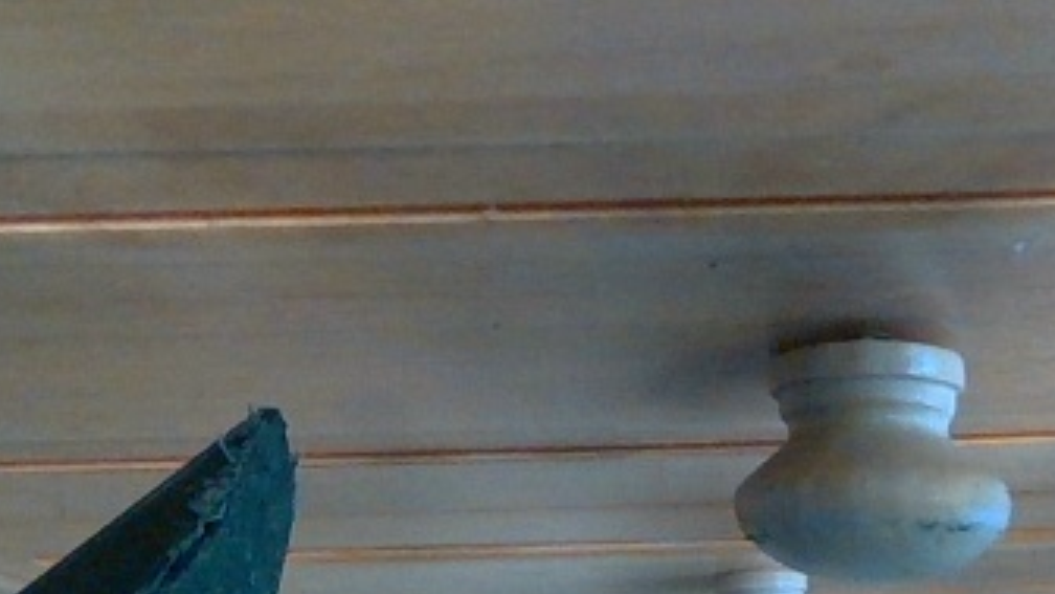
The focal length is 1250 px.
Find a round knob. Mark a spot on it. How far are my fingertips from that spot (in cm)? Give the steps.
Where the fingertips would meet: at (779, 444), depth ≈ 10.0 cm
Round knob: at (871, 495), depth ≈ 10.7 cm
Forward = object depth - fingertip depth = 10.7 - 10.0 = 0.7 cm
Right of the fingertips ≈ 0.8 cm
Down from the fingertips ≈ 0.6 cm
Straight-line distance = sqrt(forward^2 + right^2 + down^2) = sqrt(0.7^2 + 0.8^2 + 0.6^2) = 1.2 cm
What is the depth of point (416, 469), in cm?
15.4
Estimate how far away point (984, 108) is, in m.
0.076
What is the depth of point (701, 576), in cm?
25.5
